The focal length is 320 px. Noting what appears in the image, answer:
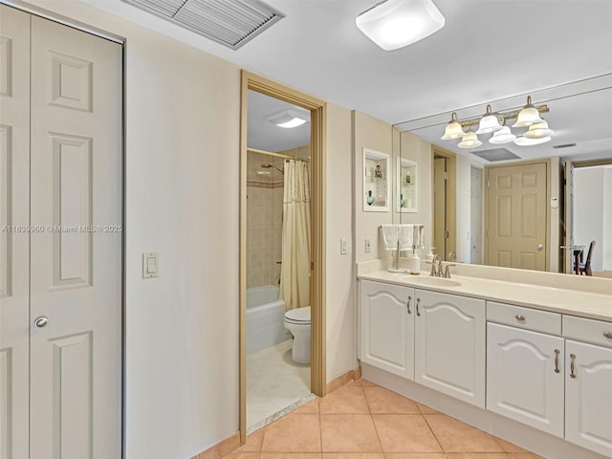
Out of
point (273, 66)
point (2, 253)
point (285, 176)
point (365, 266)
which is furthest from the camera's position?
point (285, 176)

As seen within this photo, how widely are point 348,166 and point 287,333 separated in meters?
1.90

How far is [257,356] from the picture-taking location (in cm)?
300

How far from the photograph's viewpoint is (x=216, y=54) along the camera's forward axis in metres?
1.66

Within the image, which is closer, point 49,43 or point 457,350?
point 49,43

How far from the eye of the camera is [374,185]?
2.74m

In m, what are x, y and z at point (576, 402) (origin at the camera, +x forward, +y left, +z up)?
(1.57, -1.33, -0.85)

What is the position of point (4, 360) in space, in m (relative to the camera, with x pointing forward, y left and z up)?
(1.17, 1.11, -0.48)

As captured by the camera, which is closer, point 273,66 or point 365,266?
point 273,66

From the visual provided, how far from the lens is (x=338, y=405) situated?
221 centimetres

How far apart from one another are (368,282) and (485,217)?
3.35ft

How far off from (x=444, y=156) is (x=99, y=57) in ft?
7.90

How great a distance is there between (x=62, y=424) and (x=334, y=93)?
224 centimetres

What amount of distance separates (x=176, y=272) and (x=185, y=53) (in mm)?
1076

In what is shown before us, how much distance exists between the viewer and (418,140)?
108 inches

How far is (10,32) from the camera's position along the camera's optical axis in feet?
3.84

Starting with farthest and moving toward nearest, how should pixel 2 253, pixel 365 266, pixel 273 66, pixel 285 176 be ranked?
pixel 285 176 → pixel 365 266 → pixel 273 66 → pixel 2 253

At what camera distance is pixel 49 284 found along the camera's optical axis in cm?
126

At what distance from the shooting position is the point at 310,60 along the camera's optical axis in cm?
171

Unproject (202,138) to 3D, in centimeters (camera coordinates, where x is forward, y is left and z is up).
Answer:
(164, 53, 47)

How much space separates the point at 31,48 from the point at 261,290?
3130 millimetres

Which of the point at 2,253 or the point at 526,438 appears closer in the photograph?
the point at 2,253

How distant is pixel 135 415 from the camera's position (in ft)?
4.72
